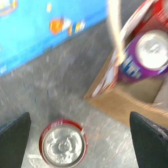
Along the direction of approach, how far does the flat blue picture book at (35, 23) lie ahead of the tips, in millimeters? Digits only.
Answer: 235
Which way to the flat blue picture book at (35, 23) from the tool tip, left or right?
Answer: left
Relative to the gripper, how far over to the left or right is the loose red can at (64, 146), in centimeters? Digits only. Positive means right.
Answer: -2.0
